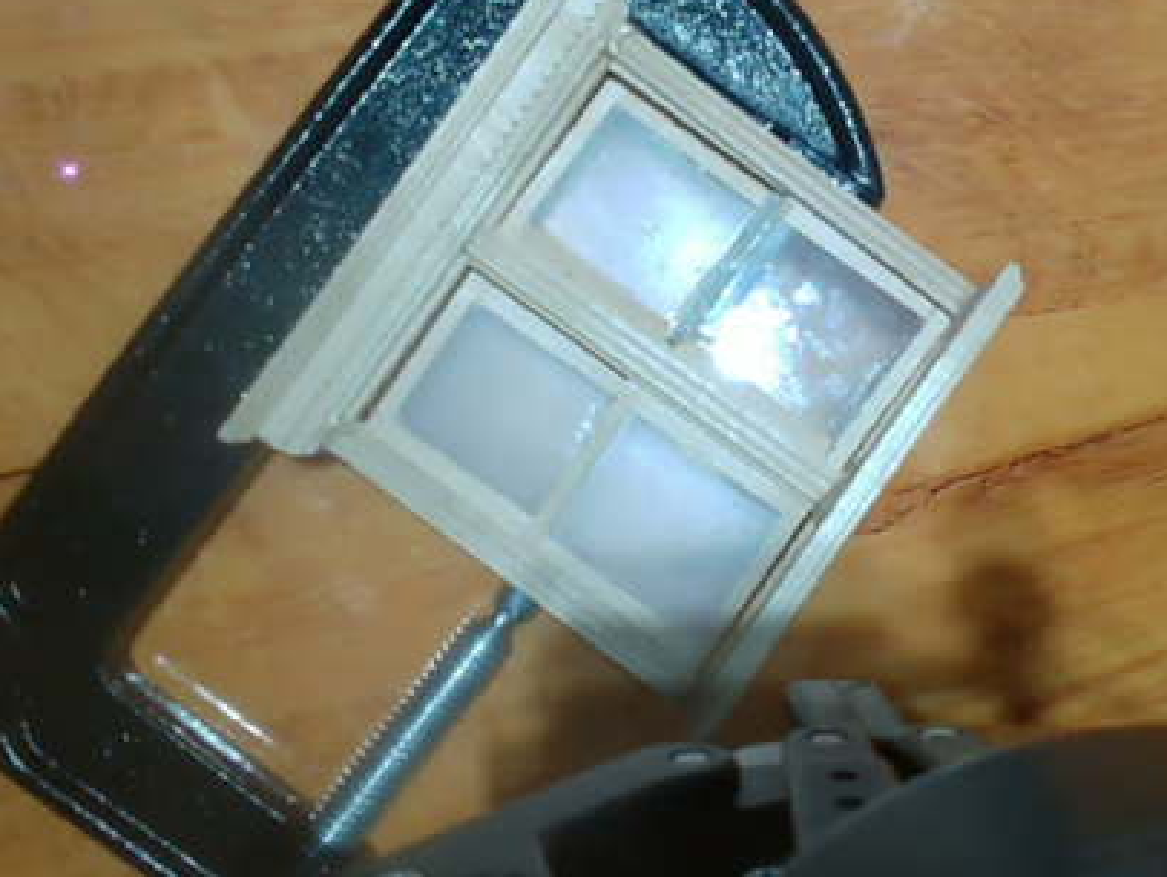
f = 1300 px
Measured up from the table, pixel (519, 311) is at 19 millimetres.
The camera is 368 millimetres above the table.
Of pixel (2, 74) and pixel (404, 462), pixel (2, 74) is lower.
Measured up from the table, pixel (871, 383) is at 25 millimetres.
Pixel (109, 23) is 0 millimetres above the table.
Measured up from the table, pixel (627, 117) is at 21 millimetres.
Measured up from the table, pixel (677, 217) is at 23 millimetres.
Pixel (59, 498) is 16 millimetres above the table.
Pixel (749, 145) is 31 millimetres above the table.
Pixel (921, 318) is 31 millimetres above the table.
